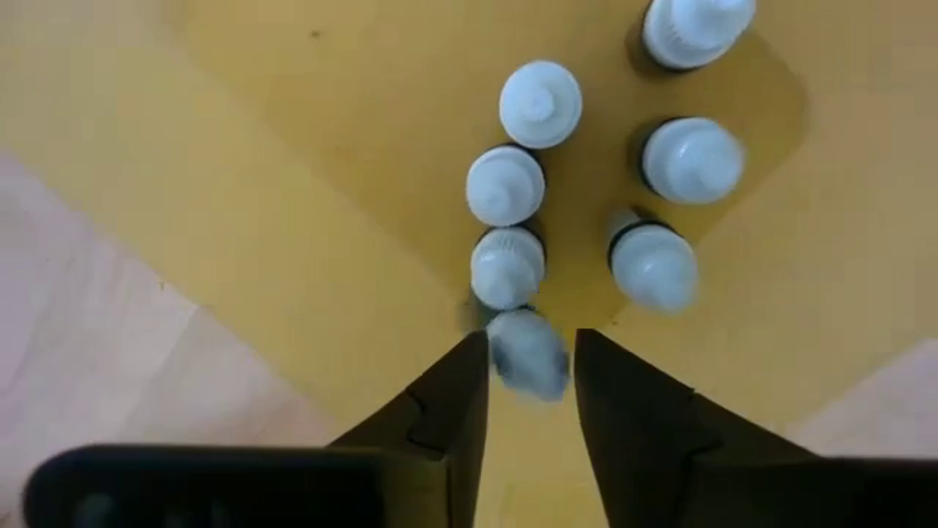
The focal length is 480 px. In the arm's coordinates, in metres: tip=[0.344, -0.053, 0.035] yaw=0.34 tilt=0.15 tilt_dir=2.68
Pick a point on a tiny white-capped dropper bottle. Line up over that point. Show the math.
Tiny white-capped dropper bottle: pixel (523, 352)
Spot straight below the gripper: (516, 351)
Error right in the picture ≈ 0.002 m
Error up in the picture ≈ 0.000 m
Picture right, in the arm's axes = (cos(yaw), sin(yaw)) = (cos(0.34), sin(0.34)) = (0.943, 0.333)
Picture up, in the arm's axes = (-sin(yaw), cos(yaw)) = (-0.333, 0.943)
Move = error right × picture right + error up × picture up = 0.002 × (0.943, 0.333) + 0.000 × (-0.333, 0.943) = (0.002, 0.001) m
Target = tip + move = (0.344, -0.053) + (0.002, 0.001) = (0.346, -0.052) m
Length of the move = √(0.002² + 0.001²) = 0.002 m
Lined up before the move (within 0.02 m)? 0.002 < 0.02, so yes
